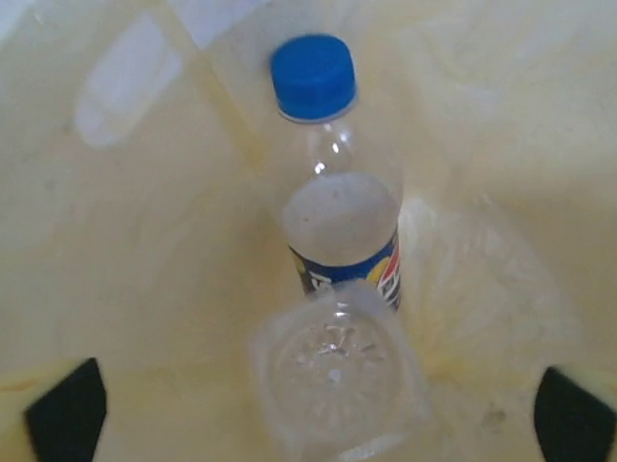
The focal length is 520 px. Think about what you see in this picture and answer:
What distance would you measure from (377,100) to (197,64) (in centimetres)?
9.3

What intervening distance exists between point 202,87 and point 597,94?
150mm

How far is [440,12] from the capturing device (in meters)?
0.19

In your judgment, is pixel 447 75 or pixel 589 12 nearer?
pixel 589 12

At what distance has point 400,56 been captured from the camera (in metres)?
0.21

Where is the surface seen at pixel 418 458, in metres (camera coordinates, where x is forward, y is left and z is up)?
(0.342, -0.071, -0.147)

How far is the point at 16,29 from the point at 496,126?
19.7cm

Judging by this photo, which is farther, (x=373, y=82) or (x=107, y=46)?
(x=373, y=82)

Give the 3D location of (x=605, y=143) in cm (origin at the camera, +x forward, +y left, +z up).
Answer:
(21.6, -12.6, 3.7)

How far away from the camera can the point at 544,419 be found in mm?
93

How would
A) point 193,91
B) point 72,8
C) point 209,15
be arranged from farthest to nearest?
point 193,91 → point 209,15 → point 72,8

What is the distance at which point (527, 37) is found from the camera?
0.617 feet

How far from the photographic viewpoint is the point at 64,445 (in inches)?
3.30

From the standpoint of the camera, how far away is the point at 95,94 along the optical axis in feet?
0.51

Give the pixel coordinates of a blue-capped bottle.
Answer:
(336,214)

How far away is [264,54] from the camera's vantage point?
0.19 metres

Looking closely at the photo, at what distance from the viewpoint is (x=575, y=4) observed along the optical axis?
0.17 m

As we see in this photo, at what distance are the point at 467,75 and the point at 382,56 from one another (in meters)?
0.04
